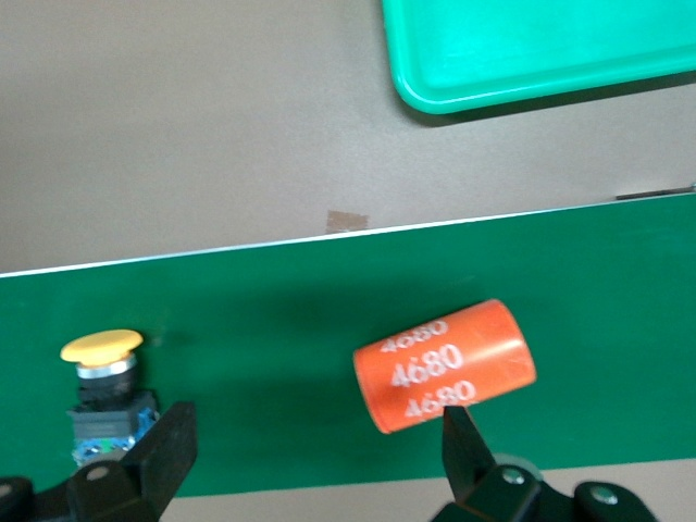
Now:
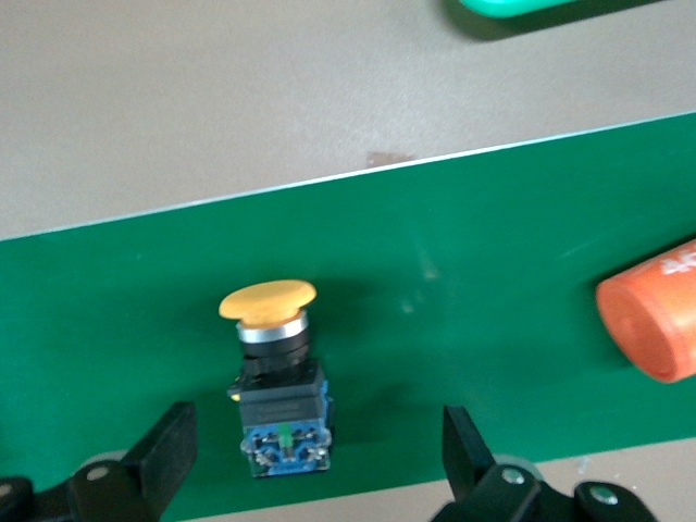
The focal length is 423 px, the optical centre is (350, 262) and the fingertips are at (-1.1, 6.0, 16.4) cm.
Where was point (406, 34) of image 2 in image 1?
[363, 118]
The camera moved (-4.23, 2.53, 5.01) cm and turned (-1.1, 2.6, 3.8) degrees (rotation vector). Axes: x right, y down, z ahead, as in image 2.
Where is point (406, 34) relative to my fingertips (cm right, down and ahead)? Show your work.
In image 1: (363, 118)
Lens distortion: small
Corrected for the turn = (363, 118) rotated by (1.1, -2.6, -3.8) degrees = (334, 109)
Disparity in y = 109 - 34 = 75 px
Pixels from centre = 109 - 262 = -153 px
Depth = (focal length × move down - pixels from centre × move ahead) / disparity = (423 × 2.53 - (-153) × 5.01) / 75 = (1070.19 - (-766.53)) / 75 = 1836.72 / 75 = 24.5 cm
Right of the camera ≈ 3.2 cm
Down from the camera ≈ -13.4 cm
Offset = (right, down, depth) - fingertips = (3.2, -13.4, 24.5) - (-1.1, 6.0, 16.4) = (4.3, -19.4, 8.1) cm
If I closed now, would that point be between the fingertips? no
